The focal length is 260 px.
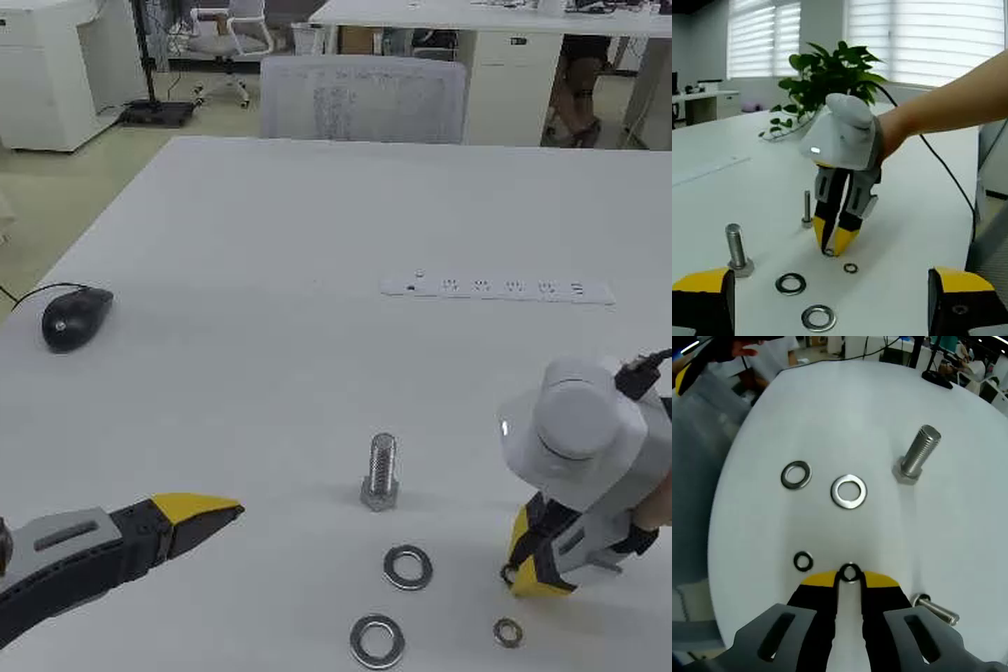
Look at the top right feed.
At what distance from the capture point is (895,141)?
0.305 meters

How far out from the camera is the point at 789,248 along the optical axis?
0.342 meters

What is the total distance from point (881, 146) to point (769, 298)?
0.709 feet

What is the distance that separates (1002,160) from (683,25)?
6.053 metres

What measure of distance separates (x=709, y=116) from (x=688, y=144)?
2.361 meters

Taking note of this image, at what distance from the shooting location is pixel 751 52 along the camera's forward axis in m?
3.618

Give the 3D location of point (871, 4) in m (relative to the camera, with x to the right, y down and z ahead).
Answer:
(0.379, -1.792, 2.380)

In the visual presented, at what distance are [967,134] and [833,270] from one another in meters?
1.089

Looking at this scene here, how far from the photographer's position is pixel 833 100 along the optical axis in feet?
0.799

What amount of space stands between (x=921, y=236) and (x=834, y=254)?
14.6 centimetres

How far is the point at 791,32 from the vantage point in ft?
10.231

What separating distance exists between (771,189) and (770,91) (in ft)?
10.934

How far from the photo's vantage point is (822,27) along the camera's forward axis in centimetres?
273.4

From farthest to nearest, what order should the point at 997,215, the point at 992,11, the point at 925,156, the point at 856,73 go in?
the point at 992,11, the point at 856,73, the point at 925,156, the point at 997,215

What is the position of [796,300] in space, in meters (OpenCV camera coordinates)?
(-0.046, 0.149, 0.256)

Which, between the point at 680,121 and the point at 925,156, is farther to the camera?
the point at 680,121

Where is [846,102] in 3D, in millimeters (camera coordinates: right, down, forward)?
(7, -63, 237)

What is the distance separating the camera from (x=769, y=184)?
536 mm

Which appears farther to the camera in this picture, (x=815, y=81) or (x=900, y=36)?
(x=900, y=36)

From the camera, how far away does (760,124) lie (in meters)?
1.134

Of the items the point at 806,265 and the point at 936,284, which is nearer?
the point at 936,284

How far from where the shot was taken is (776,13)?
3.163 meters

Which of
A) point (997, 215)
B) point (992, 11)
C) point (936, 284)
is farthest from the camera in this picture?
point (992, 11)
